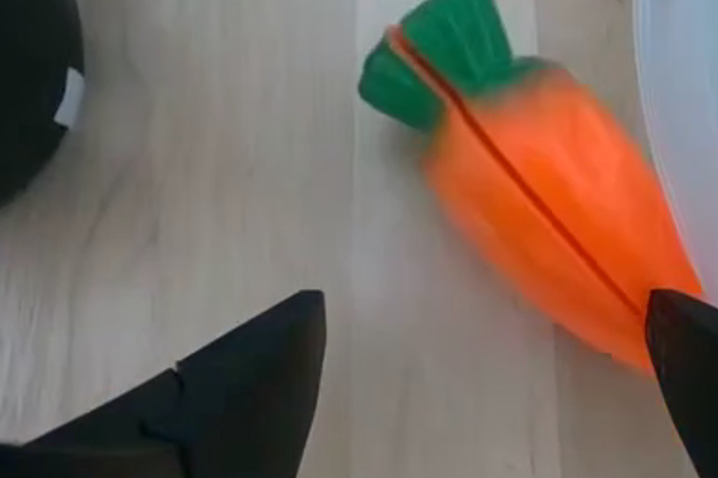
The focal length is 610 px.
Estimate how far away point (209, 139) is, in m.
0.152
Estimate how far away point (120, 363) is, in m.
0.140
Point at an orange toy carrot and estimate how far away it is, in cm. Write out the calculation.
Location: (541, 180)
Endpoints: (475, 243), (610, 117)
Size in pixels = √((610 − 475)² + (243 − 117)²) = 185 px
Physical size ≈ 3.7 cm
Distance from the camera = focal length × physical size ÷ size in pixels = 610 × 3.7 ÷ 185 = 12.2 cm
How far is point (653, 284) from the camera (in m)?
0.112
